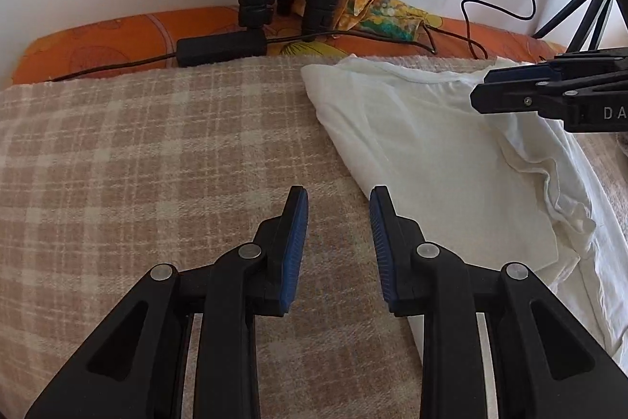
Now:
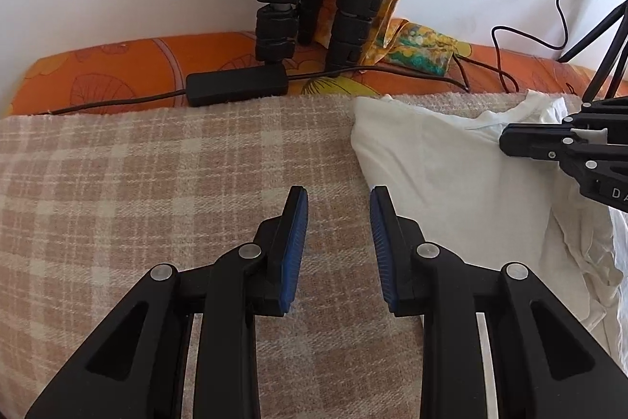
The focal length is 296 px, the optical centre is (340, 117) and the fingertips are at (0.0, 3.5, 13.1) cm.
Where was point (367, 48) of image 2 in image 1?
[338, 15]
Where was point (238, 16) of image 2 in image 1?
out of view
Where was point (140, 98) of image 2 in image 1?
[134, 62]
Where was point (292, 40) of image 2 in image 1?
[271, 7]
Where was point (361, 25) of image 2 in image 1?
out of view
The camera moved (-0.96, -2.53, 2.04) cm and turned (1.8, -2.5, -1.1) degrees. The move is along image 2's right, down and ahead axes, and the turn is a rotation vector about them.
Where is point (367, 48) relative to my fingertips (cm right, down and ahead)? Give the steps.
Same point in image 1: (338, 15)
Lens distortion: too large to triangulate
Depth ~ 21.2 cm
Right of the camera = (x - centre x) * depth / focal length = (367 - 340) * 21.2 / 296 = 1.9 cm
Down from the camera = (y - centre y) * depth / focal length = (48 - 117) * 21.2 / 296 = -4.9 cm
Offset = (right, down, depth) - fingertips = (1.9, -4.9, 21.2) - (0.0, 3.5, 13.1) = (1.9, -8.4, 8.1) cm
Is that point where the fingertips would close? no
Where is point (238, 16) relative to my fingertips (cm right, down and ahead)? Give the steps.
Same point in image 1: out of view, so can't triangulate
Depth ~ 22.9 cm
Right of the camera ~ -8.5 cm
Down from the camera ~ -8.5 cm
Offset = (right, down, depth) - fingertips = (-8.5, -8.5, 22.9) - (0.0, 3.5, 13.1) = (-8.5, -12.0, 9.8) cm
Is that point where the fingertips would close? no
